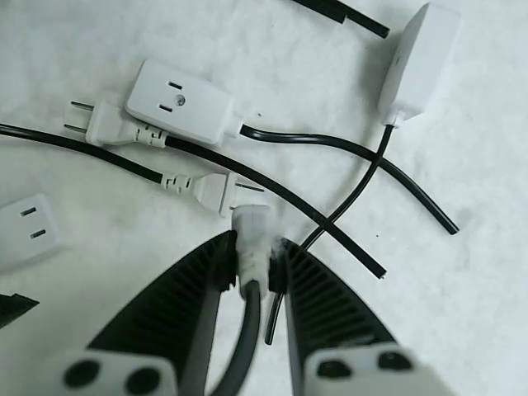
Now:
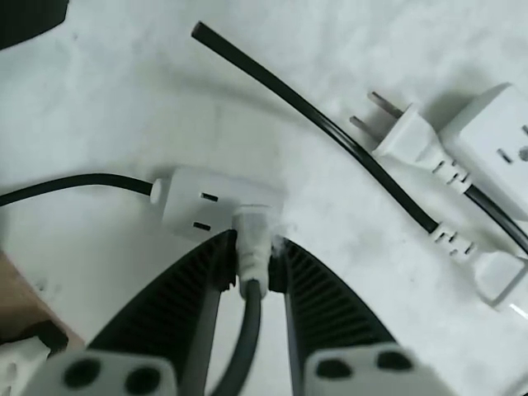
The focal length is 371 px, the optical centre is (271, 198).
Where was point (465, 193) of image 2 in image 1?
[166, 144]
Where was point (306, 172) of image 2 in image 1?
[58, 180]
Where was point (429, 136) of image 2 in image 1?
[120, 115]
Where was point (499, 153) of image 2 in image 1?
[161, 108]
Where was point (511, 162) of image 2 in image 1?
[171, 110]
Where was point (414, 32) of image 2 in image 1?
[92, 49]
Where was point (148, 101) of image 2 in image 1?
out of view
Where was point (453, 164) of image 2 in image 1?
[146, 128]
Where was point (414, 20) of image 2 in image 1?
[88, 40]
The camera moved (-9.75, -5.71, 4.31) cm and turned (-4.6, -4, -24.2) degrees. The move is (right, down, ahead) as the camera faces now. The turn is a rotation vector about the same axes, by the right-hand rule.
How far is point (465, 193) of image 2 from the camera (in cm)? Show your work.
Same point in image 1: (166, 144)
Lens distortion: small
Corrected for the turn = (166, 144) rotated by (4.6, 4, 24.2) degrees = (229, 82)
Shift in x = 229 - 465 = -236 px
Pixels from centre = 229 - 271 = -42 px
Depth = (focal length * move right - pixels from centre * move ahead) / shift = (371 * (-9.75) - (-42) * 4.31) / (-236) = (-3617.25 - (-181.02)) / (-236) = -3436.23 / (-236) = 14.6 cm
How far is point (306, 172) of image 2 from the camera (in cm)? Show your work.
Same point in image 1: (58, 180)
Lens distortion: small
Corrected for the turn = (58, 180) rotated by (4.6, 4, 24.2) degrees = (119, 73)
Shift in x = 119 - 306 = -187 px
Pixels from centre = 119 - 271 = -152 px
Depth = (focal length * move right - pixels from centre * move ahead) / shift = (371 * (-9.75) - (-152) * 4.31) / (-187) = (-3617.25 - (-655.12)) / (-187) = -2962.13 / (-187) = 15.8 cm
